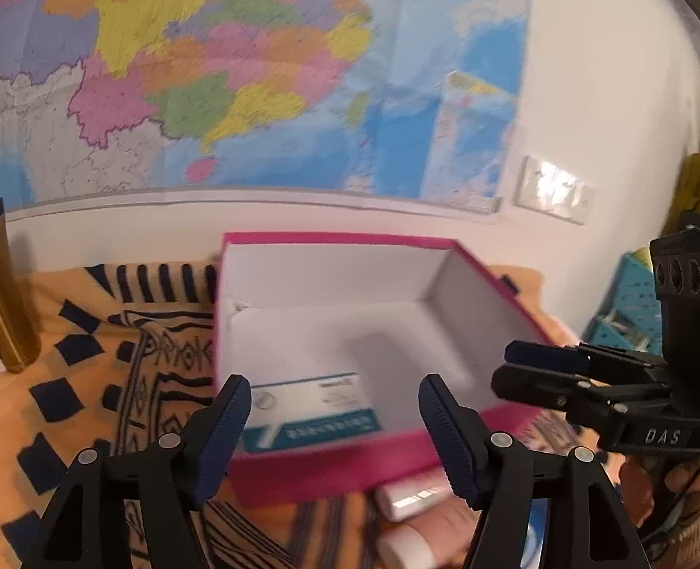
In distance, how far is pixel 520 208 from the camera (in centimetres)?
44.6

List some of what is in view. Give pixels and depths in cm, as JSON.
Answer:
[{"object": "orange patterned cloth", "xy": [100, 373], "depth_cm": 23.6}, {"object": "big coloured map", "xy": [234, 74], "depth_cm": 25.2}, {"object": "pink box", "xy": [334, 467], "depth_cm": 15.2}, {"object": "white wall socket", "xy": [555, 189], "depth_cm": 43.8}]

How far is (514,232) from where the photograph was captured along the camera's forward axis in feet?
1.54

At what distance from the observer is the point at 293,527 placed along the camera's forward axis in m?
0.17

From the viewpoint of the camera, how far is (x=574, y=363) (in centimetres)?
15.4

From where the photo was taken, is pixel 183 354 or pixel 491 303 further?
pixel 491 303

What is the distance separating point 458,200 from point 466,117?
0.12 meters

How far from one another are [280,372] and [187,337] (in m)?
0.12

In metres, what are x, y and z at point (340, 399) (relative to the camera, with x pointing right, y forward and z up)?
(-0.008, 0.261, -0.102)

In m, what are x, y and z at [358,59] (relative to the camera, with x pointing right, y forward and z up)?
(0.013, 0.276, 0.253)

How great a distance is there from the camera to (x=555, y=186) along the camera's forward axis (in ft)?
1.43

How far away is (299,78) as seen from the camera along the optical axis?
0.898 feet

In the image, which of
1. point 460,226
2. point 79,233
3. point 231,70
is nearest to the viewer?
point 231,70

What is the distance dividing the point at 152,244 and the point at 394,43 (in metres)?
0.38

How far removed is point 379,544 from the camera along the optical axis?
158 mm

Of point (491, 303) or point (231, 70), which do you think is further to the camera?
point (491, 303)

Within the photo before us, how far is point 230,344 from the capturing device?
308 millimetres

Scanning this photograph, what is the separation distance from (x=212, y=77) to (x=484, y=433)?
1.191 ft
